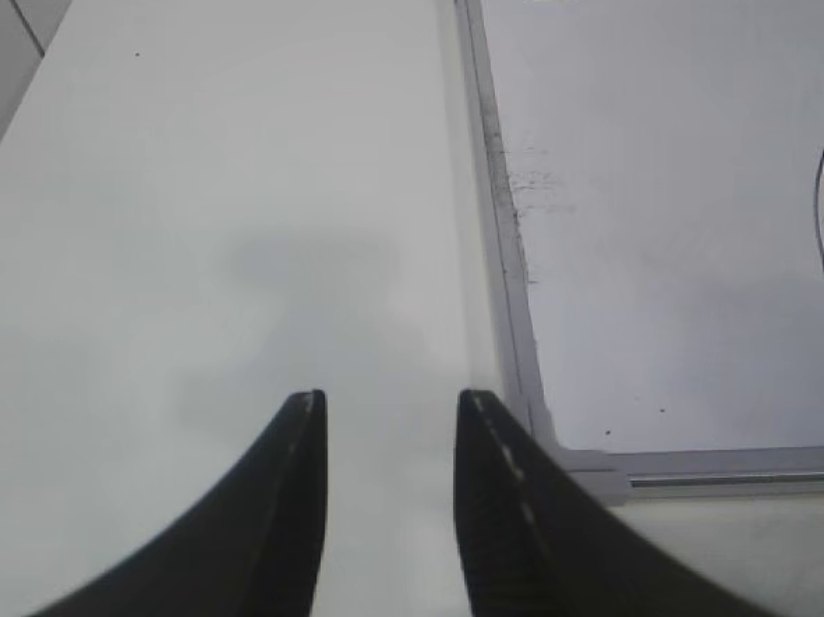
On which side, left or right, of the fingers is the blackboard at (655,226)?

right

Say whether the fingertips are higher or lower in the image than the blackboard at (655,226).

lower

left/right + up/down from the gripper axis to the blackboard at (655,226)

right by 14.8 centimetres, down by 4.3 centimetres

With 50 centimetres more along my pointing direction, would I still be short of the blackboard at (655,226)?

no

